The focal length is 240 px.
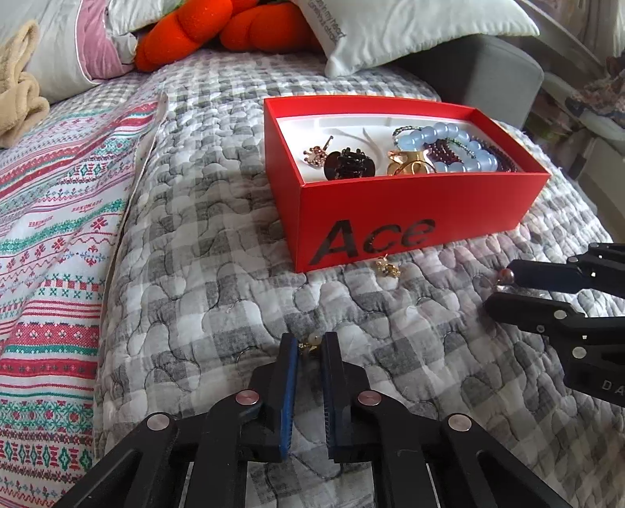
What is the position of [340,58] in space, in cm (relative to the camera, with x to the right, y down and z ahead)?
(4.2, -31.3, 35.9)

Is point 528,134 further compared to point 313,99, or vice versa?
point 528,134

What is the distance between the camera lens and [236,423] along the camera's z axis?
0.065 meters

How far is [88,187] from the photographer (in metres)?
0.249

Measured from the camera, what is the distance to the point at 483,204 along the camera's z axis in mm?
148

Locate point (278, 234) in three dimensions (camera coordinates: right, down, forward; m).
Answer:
(-0.020, -0.017, 0.165)

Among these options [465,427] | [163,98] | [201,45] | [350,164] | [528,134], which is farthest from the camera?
[528,134]

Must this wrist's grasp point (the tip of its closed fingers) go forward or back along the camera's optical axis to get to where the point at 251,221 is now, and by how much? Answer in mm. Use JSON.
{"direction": "forward", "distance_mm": 39}

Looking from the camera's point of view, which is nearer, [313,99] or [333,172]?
[333,172]

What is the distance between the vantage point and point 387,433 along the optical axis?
0.063 meters

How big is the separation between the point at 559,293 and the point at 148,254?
28.4 centimetres

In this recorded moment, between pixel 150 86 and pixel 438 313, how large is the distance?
0.502 metres

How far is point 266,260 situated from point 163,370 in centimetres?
7.8

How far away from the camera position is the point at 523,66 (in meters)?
0.296

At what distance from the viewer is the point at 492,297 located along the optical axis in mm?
140

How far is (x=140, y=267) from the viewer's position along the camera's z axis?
0.494ft

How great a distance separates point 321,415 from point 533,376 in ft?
0.397

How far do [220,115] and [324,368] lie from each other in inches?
10.59

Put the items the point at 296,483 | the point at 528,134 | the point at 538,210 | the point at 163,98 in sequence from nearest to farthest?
the point at 296,483 < the point at 538,210 < the point at 163,98 < the point at 528,134

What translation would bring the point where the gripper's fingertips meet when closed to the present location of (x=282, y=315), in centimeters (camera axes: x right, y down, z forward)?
(-1.5, -1.0, 0.3)

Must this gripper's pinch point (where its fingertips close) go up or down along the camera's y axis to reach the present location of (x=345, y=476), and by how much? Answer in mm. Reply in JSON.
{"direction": "down", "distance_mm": 48}

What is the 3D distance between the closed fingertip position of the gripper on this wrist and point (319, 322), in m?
0.008

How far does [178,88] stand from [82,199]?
0.224m

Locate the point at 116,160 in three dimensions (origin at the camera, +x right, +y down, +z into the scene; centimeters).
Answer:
(-22.7, -11.8, 25.9)

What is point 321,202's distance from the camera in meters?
0.114

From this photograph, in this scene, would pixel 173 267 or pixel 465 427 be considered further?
pixel 173 267

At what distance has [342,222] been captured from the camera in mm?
127
